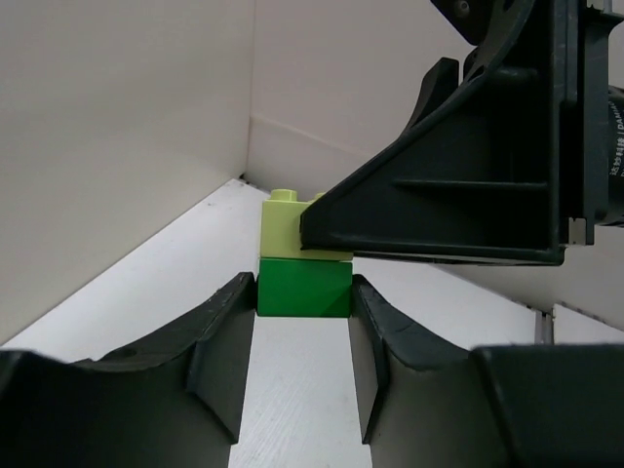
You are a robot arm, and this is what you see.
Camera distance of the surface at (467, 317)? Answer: 69.6 cm
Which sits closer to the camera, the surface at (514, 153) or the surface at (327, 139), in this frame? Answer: The surface at (514, 153)
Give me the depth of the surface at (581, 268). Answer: 68.7 cm
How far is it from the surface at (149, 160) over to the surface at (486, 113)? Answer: 59.1 cm
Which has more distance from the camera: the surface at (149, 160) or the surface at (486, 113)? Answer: The surface at (149, 160)
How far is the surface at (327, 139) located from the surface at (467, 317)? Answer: 43.8 cm
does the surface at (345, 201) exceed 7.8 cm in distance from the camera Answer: Yes
